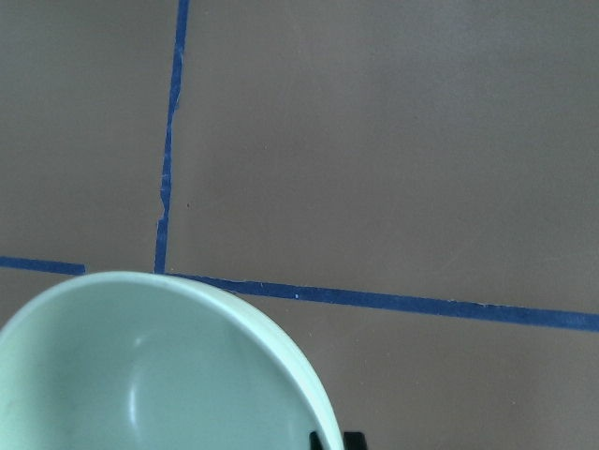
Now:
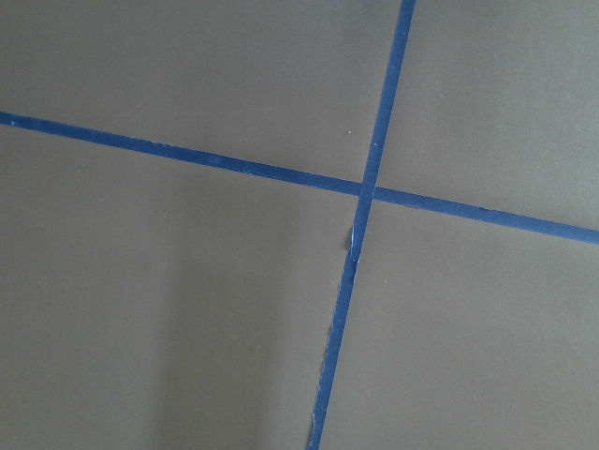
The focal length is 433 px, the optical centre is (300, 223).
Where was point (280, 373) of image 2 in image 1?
out of view
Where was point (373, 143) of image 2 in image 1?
out of view
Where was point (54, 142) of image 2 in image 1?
[350, 315]
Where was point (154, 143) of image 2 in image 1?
[483, 306]
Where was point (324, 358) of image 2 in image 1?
out of view
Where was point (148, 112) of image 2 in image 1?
[467, 267]
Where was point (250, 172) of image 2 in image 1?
out of view
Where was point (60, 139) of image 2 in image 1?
[356, 310]
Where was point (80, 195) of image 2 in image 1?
[391, 379]
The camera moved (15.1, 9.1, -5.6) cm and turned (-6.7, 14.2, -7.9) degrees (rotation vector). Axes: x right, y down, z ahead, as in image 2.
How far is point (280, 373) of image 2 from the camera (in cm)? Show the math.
Same point in image 1: out of view, so can't triangulate
Estimated depth ≈ 34.0 cm
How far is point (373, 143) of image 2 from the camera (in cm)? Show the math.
Same point in image 1: out of view, so can't triangulate
Estimated depth ≈ 33.0 cm
